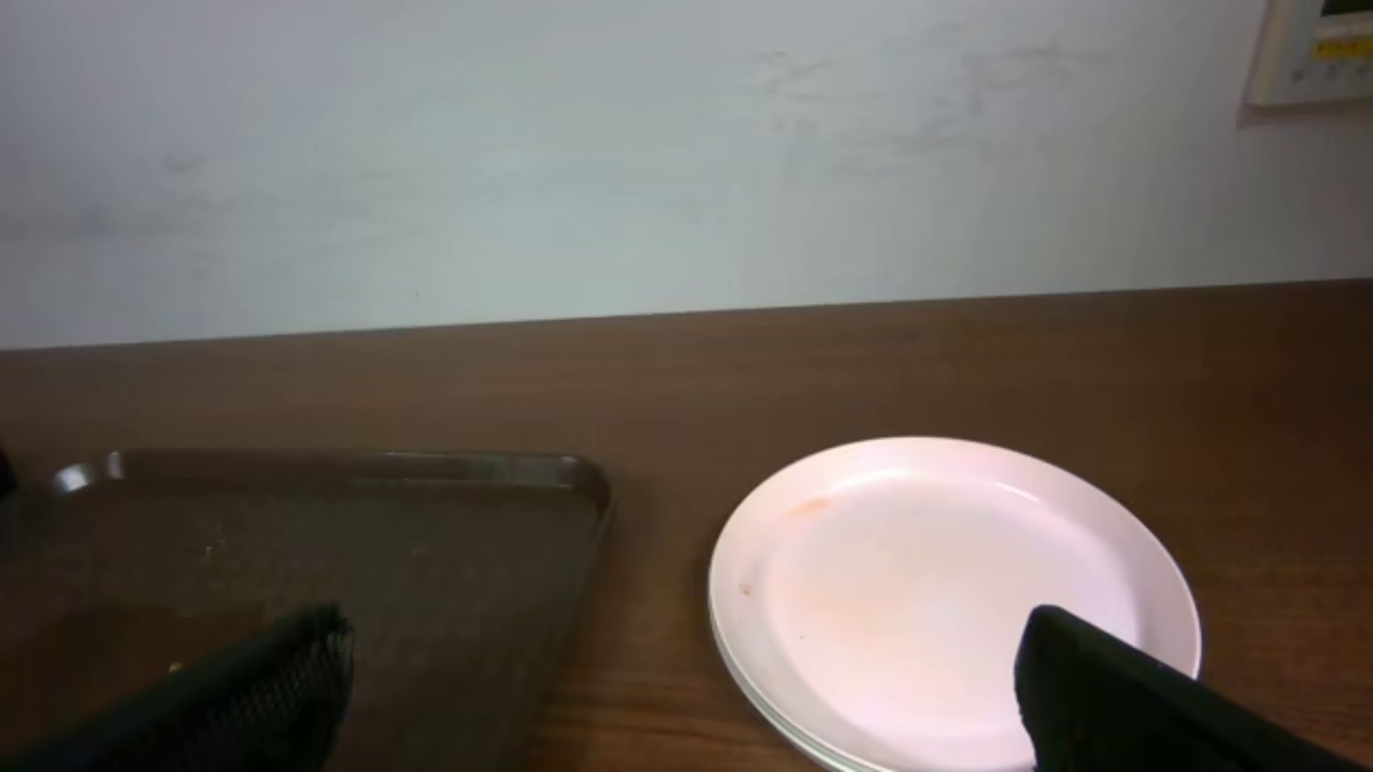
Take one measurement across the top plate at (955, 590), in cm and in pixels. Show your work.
Real size: about 19.1 cm
Edges: (709, 604), (1196, 604)
Size in the image = 1196 - 709 = 487 px
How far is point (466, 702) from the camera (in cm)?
29.2
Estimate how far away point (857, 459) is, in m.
0.361
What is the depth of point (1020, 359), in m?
0.495
